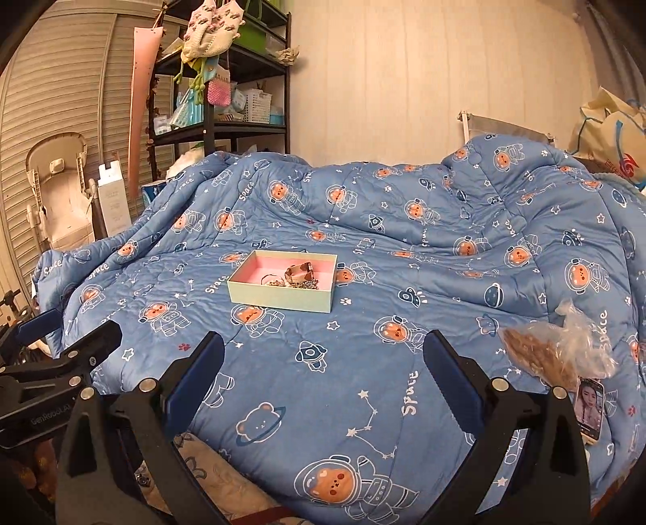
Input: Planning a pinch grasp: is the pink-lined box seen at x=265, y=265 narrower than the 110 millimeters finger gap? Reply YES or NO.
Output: NO.
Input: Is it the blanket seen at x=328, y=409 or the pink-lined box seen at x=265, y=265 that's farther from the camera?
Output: The pink-lined box sits farther back.
